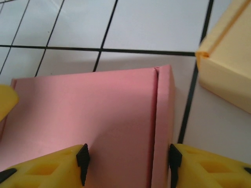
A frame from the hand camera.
Seen from my wrist camera, is the yellow box located at (x=229, y=58) above or below my line, and how far? -> up 5.5 cm
How far does the arm still need to advance before the fingertips are even with the yellow box located at (x=229, y=58)? -> 0.5 cm
For alignment with the yellow box located at (x=229, y=58), what lateral step should the arm take? -> right 4.7 cm
